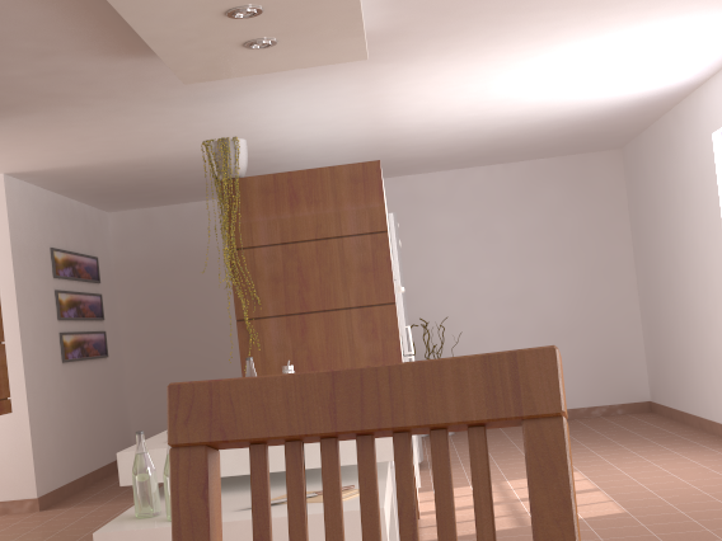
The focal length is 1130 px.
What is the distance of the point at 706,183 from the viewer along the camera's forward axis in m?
8.23

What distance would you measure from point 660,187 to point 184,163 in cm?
393

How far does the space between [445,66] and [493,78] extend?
584mm

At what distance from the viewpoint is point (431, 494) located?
278 inches

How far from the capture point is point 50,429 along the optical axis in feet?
27.9

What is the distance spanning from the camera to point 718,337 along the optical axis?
8.31 metres

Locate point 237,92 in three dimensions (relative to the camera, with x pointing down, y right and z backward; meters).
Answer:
(-1.02, -0.71, -6.43)

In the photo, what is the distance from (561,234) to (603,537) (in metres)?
5.95

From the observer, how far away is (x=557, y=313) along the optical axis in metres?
10.9

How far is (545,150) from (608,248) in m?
1.20

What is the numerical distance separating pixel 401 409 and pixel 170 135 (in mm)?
6756

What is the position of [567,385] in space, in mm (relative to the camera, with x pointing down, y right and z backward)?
(1097, 1953, -10889)

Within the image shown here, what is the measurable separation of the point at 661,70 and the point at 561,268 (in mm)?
3770

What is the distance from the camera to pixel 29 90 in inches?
227

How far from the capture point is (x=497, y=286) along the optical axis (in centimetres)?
1095

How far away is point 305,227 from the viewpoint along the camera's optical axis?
630 cm

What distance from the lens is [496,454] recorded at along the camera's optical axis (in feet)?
28.8

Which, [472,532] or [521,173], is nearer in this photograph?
[472,532]

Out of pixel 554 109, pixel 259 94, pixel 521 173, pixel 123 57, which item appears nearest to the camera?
pixel 123 57

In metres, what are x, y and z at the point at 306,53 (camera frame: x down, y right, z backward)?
(-0.99, -0.25, -5.19)

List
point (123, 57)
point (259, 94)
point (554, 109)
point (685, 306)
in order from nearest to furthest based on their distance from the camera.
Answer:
point (123, 57)
point (259, 94)
point (554, 109)
point (685, 306)

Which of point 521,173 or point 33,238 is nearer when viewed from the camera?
point 33,238

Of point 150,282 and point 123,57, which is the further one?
point 150,282
